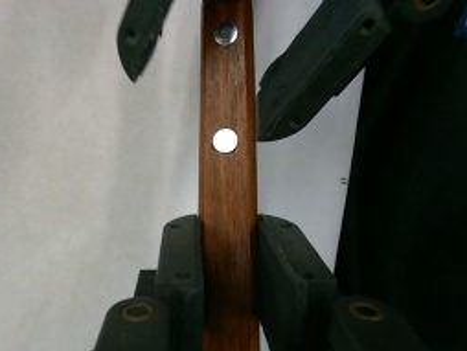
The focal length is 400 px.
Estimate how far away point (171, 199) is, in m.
0.155
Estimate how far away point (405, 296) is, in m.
0.194
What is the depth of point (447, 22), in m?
0.187
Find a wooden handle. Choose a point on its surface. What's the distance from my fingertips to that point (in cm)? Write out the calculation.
Where the fingertips would meet: at (228, 247), depth ≈ 11.4 cm
Wooden handle: at (228, 169), depth ≈ 8.7 cm
Forward = object depth - fingertip depth = 8.7 - 11.4 = -2.7 cm
Right of the fingertips ≈ -0.2 cm
Down from the fingertips ≈ -1.9 cm
Straight-line distance = √(forward² + right² + down²) = √((-2.7)² + (-0.2)² + (-1.9)²) = 3.3 cm
